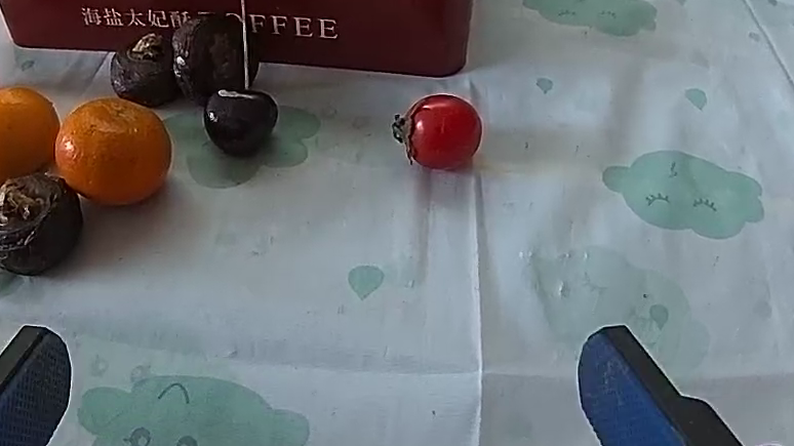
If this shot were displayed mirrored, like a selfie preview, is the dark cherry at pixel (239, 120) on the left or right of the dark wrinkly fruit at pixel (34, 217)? left
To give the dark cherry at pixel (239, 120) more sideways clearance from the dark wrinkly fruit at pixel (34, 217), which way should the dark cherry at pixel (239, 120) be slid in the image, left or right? right
